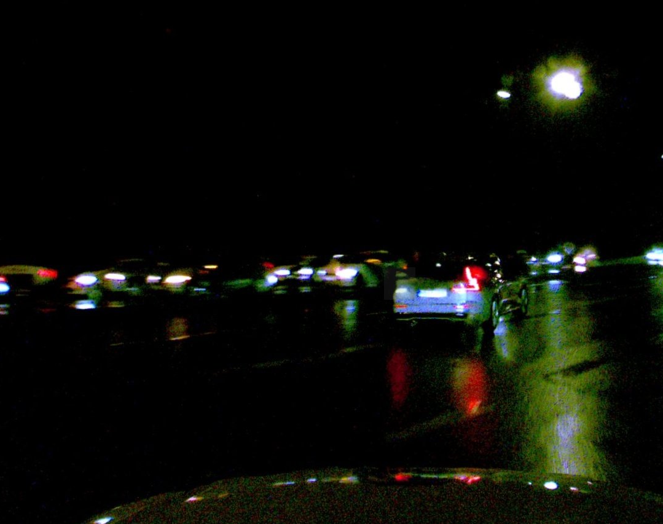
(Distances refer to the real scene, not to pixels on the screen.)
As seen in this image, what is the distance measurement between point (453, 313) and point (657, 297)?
9.83 meters

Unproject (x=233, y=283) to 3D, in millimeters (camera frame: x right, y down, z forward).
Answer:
(-3040, 665, 19189)

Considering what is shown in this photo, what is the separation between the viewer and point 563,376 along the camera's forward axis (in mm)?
6800

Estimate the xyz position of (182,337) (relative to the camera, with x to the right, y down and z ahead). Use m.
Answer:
(-2.56, 1.29, 10.66)

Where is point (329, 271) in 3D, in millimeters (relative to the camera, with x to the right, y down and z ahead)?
(-56, 354, 22754)

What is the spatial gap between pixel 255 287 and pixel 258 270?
1.76 ft

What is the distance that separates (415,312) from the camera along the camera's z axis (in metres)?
9.91

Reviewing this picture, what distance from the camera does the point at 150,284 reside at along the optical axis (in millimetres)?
18677

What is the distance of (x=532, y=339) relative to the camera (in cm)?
934

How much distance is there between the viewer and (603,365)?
24.0 ft

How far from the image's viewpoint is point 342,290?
19543 millimetres

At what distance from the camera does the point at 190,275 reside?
18.3m

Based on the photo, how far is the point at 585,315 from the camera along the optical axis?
40.4ft

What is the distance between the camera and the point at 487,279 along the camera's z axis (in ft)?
34.0
